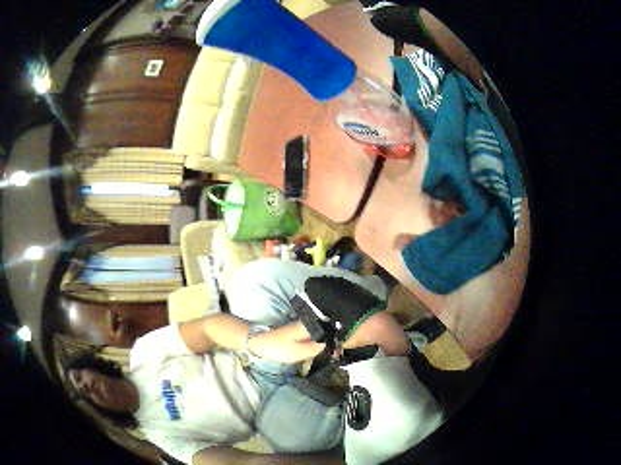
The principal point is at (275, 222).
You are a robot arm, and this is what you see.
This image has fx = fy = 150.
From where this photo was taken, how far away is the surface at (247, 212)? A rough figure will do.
About 60 cm.
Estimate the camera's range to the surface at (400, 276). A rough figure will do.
It's 16 cm away.
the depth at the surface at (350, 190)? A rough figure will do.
22 cm from the camera.
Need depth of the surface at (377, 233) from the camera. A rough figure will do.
About 19 cm from the camera.
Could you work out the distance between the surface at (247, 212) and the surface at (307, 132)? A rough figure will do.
Best guess: 39 cm.
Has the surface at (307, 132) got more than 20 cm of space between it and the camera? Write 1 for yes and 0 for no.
1
